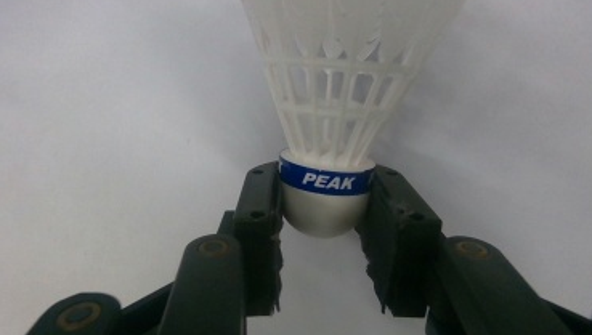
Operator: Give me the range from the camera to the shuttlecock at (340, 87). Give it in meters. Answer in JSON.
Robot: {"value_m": 0.065}
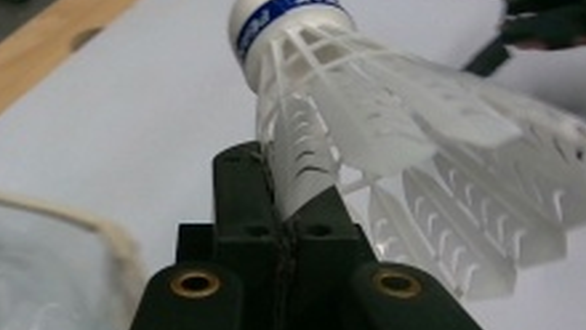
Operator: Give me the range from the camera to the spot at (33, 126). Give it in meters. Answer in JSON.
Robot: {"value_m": 0.470}
